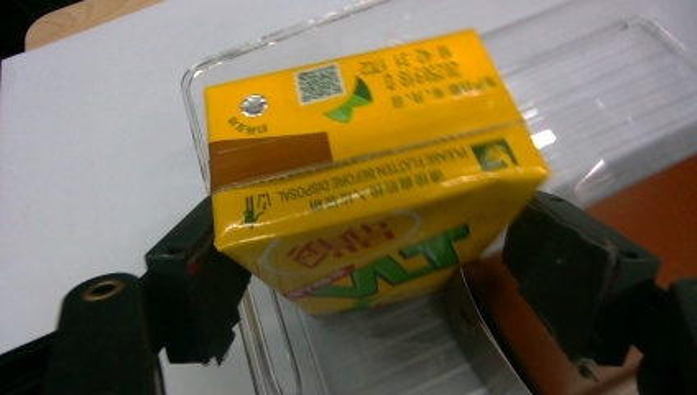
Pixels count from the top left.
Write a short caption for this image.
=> A yellow drink carton between black gripper jaws above a clear plastic tray.
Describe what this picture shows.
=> A yellow drink carton with green and red printing sits between two black gripper fingers, over a clear plastic tray on a white surface.
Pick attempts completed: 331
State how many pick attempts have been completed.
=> 331 pick attempts have been completed.
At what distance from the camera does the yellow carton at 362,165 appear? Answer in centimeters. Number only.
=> 6.7
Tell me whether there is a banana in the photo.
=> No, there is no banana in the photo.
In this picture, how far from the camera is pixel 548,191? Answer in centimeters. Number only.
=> 18.1
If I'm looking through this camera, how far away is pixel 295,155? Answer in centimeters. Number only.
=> 6.9
